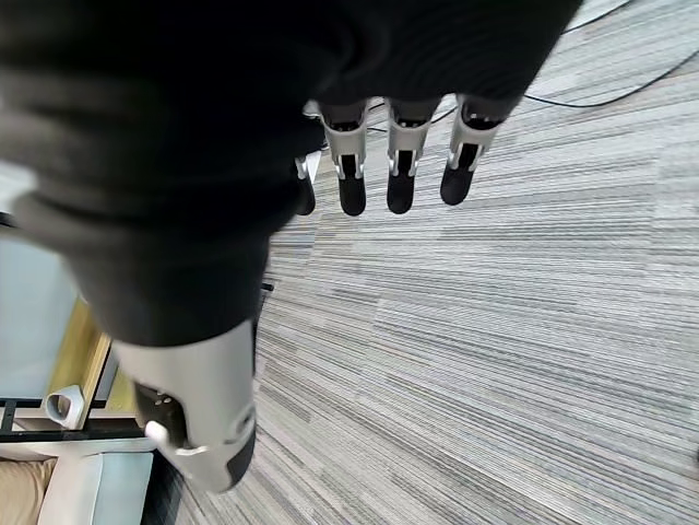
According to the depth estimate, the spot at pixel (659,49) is 58.8 cm from the camera.
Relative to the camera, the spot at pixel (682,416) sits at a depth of 45.4 cm.
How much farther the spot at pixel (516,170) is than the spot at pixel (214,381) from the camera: 66.3 cm.
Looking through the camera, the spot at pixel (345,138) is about 14.0 cm away.
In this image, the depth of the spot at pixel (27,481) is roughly 134.6 cm.
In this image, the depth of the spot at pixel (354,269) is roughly 101.6 cm.
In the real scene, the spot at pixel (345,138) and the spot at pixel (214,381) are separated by 11.0 cm, point to point.
